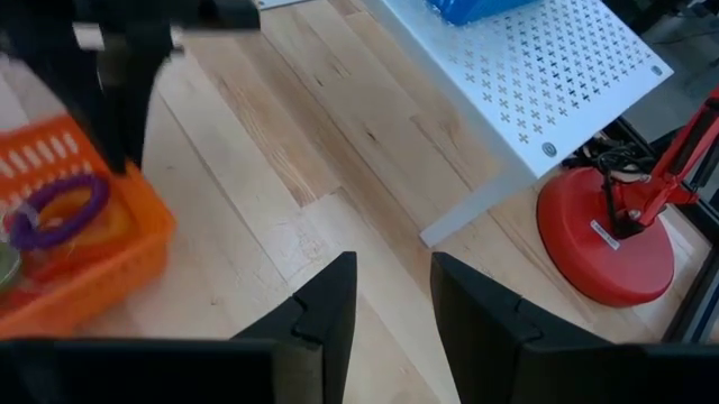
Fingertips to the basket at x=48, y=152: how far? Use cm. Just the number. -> 23.8
